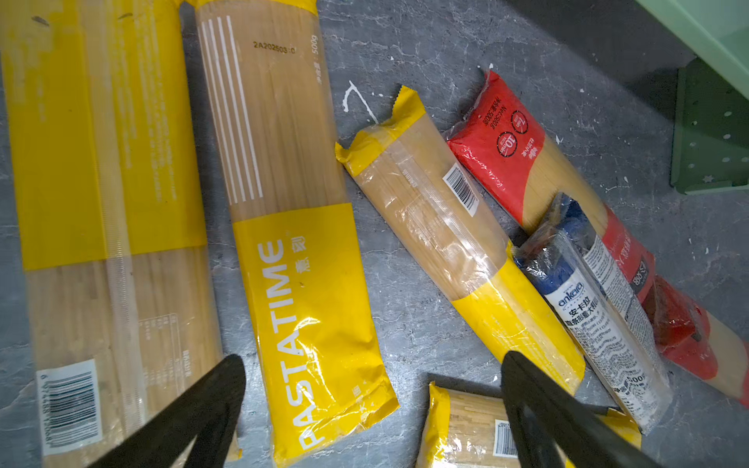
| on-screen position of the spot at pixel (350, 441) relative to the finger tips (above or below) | Below. |
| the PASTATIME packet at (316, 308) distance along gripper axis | 6.7 centimeters. |
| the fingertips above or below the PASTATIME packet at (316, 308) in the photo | Below. |
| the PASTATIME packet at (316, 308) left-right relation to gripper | Left. |
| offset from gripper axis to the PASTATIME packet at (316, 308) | Left 3.6 centimeters, down 3.5 centimeters. |
